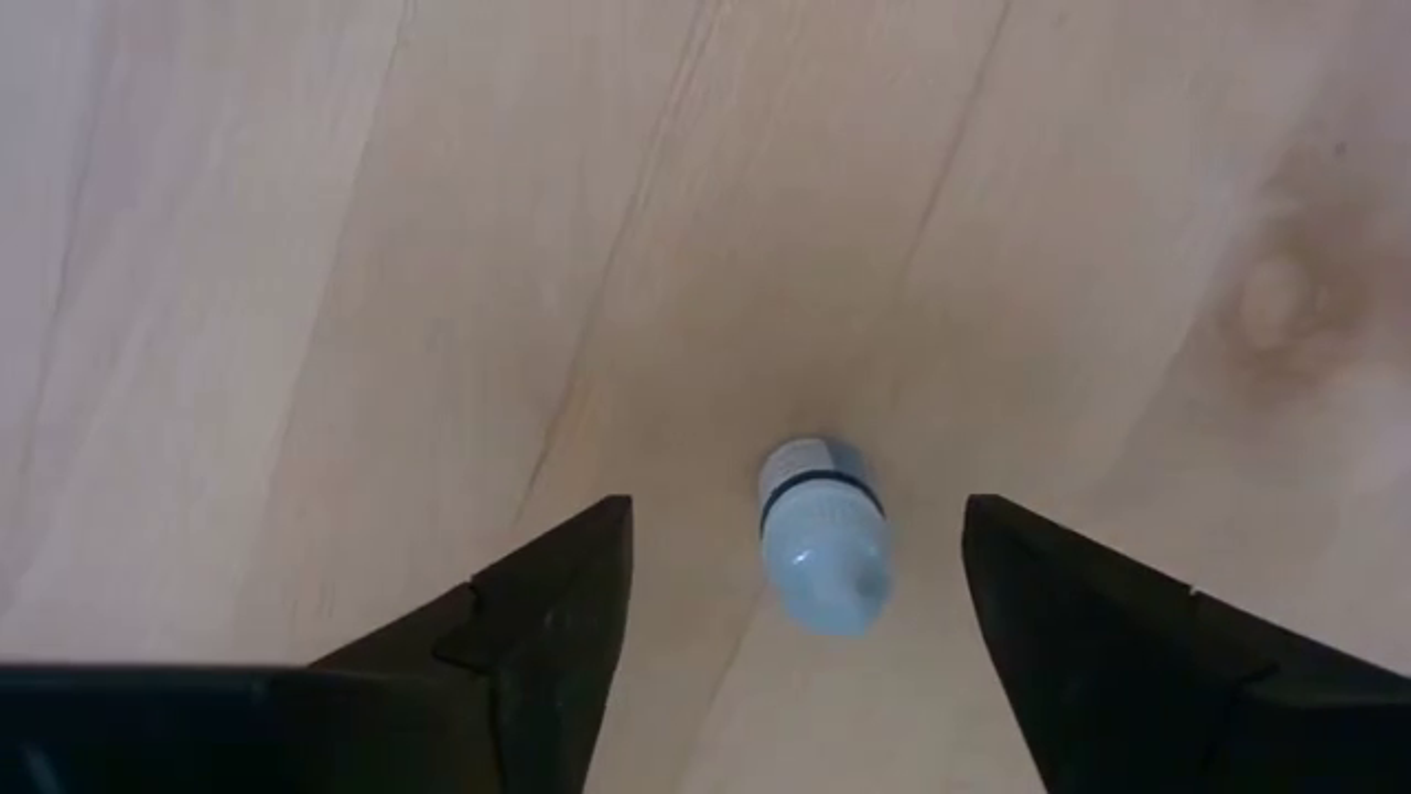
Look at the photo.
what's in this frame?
A small pale bottle-like object with a dark ring around it sits on a light wood surface between two black gripper fingers.
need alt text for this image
Black gripper fingers on either side of a small pale bottle on a wooden surface.
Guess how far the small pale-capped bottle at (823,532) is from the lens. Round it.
10cm
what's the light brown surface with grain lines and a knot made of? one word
Wood
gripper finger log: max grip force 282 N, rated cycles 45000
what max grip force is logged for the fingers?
The logged max grip force is 282 N.
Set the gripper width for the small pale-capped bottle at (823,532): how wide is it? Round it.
2cm
